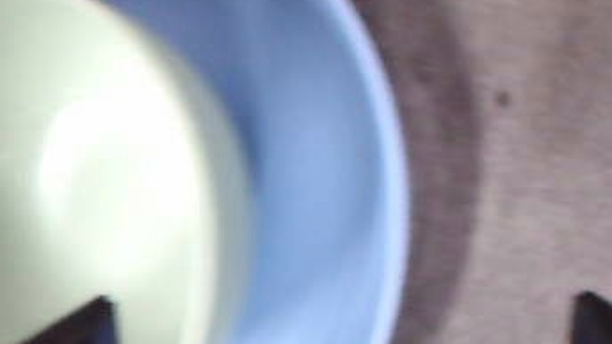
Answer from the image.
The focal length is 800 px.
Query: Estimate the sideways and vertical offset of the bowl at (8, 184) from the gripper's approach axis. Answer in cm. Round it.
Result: Go 11 centimetres to the left and 4 centimetres down.
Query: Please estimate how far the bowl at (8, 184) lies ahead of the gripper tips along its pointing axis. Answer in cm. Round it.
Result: About 14 centimetres along the axis.
